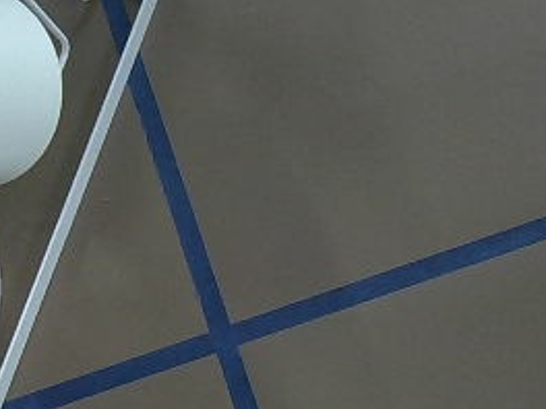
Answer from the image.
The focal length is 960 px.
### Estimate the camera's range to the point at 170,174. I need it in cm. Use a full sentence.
Relative to the camera, the point at 170,174 sits at a depth of 44.5 cm.

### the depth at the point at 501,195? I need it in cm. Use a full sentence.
The depth of the point at 501,195 is 42.9 cm.

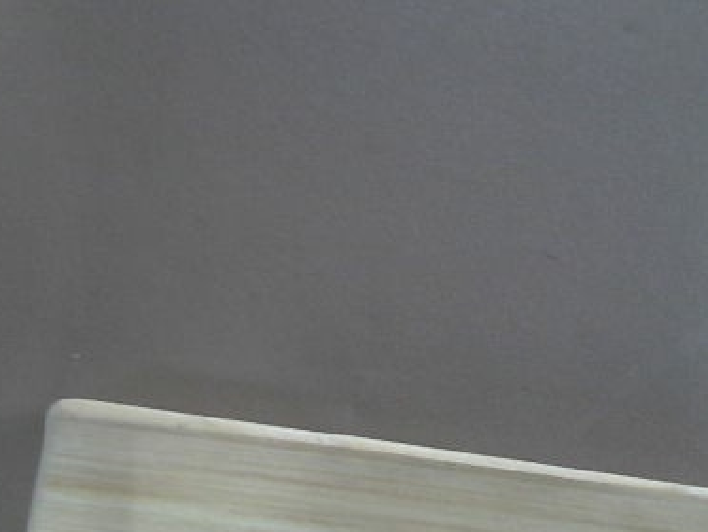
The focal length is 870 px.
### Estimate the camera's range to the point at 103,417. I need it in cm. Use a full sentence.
Relative to the camera, the point at 103,417 sits at a depth of 19.6 cm.

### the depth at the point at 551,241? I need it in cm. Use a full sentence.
The depth of the point at 551,241 is 22.7 cm.

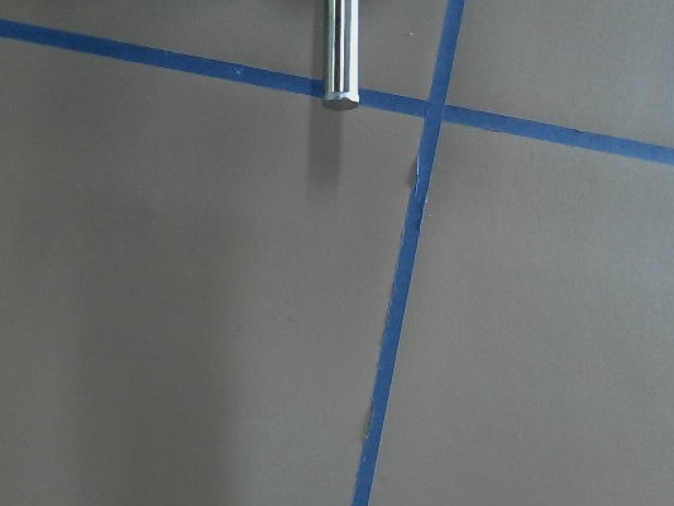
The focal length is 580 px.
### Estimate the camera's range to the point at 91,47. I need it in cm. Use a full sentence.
Relative to the camera, the point at 91,47 sits at a depth of 33.4 cm.

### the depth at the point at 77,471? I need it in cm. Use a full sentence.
The depth of the point at 77,471 is 34.6 cm.

